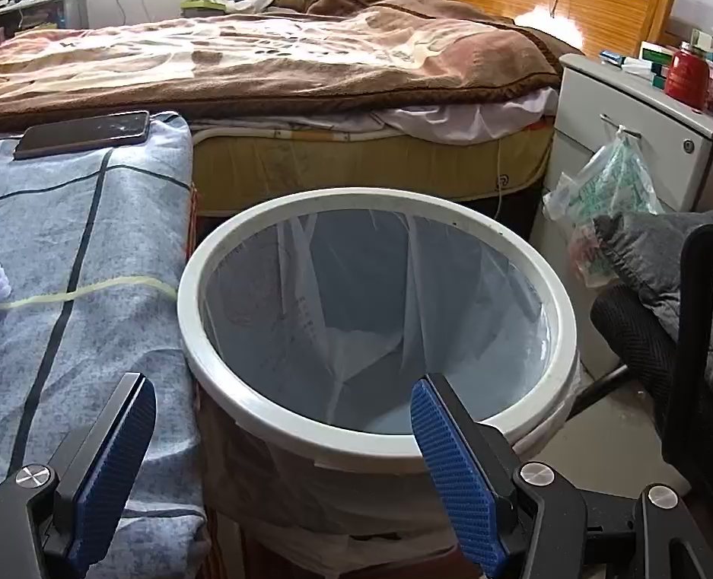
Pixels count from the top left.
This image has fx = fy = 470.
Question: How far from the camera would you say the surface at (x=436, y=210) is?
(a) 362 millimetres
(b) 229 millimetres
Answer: a

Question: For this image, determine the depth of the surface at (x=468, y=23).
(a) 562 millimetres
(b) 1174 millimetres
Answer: b

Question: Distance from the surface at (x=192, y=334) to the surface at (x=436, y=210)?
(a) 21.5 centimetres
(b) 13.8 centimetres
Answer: a

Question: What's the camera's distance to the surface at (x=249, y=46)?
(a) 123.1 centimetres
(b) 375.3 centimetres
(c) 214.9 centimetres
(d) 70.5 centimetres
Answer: a

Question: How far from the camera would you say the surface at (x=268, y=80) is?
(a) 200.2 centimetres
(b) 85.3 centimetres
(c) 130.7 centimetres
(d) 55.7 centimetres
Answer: b

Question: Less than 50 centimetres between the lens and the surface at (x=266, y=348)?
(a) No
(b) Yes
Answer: b

